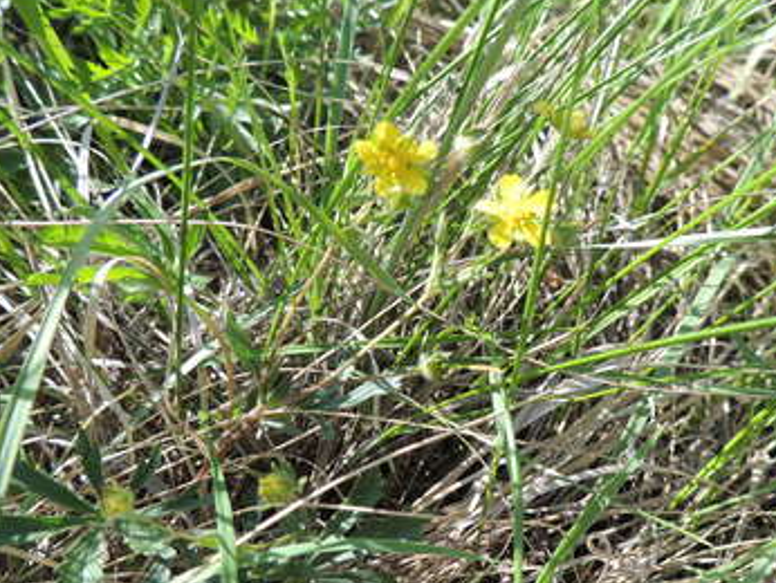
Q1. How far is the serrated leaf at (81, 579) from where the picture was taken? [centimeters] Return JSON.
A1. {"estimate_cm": 33}

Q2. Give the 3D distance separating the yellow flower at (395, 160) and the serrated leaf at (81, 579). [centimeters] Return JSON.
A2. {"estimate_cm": 12}

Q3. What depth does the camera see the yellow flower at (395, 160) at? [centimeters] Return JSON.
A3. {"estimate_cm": 34}

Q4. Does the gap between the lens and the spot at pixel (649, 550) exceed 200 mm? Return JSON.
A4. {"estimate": true}

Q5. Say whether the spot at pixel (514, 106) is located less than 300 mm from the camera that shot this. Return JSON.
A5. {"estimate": false}

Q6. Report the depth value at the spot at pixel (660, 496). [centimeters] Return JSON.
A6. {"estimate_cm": 42}

